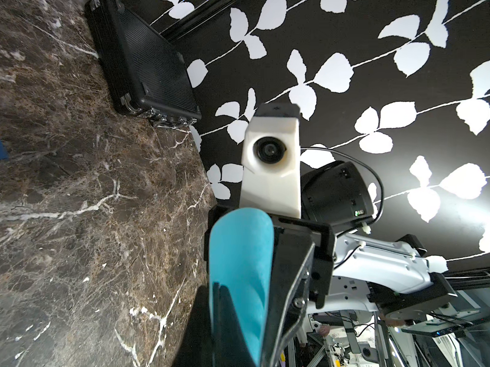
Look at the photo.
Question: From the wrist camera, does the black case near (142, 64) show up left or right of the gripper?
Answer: left

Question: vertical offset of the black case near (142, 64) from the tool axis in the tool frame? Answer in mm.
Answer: up: 93 mm

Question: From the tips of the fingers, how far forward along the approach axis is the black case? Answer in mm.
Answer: 395 mm

